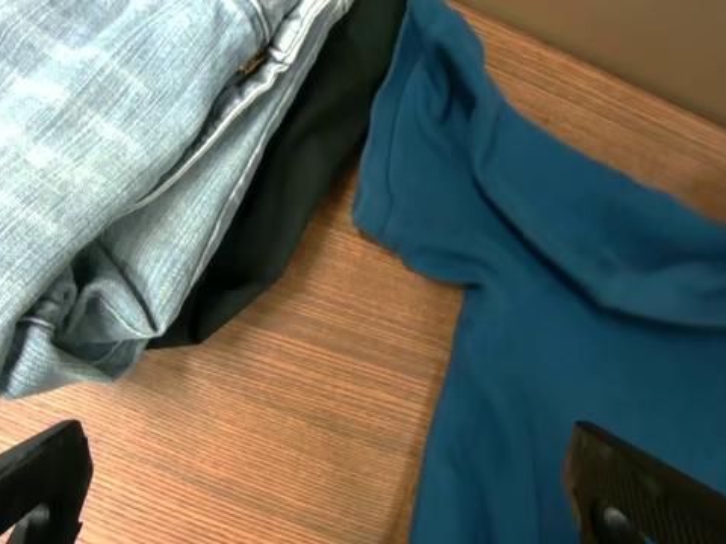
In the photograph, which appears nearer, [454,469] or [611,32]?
[454,469]

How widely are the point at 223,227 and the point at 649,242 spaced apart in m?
0.26

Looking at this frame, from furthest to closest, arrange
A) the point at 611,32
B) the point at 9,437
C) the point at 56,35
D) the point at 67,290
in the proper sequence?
the point at 611,32 > the point at 9,437 > the point at 56,35 > the point at 67,290

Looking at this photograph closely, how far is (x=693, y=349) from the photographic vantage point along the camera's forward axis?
0.31m

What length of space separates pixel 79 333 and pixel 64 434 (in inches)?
4.68

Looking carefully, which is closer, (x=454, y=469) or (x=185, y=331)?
(x=185, y=331)

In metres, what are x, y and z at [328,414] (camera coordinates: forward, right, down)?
(0.271, -0.019, 0.079)

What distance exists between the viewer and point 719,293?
0.31 metres

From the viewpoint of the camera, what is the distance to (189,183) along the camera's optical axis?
21.1 centimetres

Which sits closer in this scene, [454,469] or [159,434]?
[159,434]

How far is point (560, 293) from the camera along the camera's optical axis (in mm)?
304

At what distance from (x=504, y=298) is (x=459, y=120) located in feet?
0.36

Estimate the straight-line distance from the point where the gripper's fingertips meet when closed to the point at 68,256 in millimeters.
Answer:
129

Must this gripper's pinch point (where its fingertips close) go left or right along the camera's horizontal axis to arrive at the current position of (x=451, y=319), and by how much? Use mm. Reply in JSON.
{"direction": "right", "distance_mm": 59}

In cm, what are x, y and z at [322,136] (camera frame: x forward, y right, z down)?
(25.5, -2.1, -7.0)

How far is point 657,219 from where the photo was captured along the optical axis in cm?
31.1

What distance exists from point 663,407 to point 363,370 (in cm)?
18.5

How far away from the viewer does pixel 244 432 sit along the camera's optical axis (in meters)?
0.26

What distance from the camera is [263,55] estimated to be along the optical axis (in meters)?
0.22

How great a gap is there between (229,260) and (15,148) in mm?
100

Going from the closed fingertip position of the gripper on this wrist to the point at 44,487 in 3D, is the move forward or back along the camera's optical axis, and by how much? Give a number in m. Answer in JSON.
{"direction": "back", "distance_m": 0.018}

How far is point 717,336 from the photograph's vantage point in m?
0.32

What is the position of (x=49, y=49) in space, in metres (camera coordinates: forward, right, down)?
(0.204, -0.137, -0.098)

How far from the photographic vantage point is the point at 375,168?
285 millimetres

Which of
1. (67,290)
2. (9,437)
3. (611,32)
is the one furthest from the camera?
(611,32)

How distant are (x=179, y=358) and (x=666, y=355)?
289 millimetres

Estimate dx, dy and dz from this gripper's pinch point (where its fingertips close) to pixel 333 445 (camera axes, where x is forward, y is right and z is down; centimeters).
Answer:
(17.4, -0.9, 6.1)
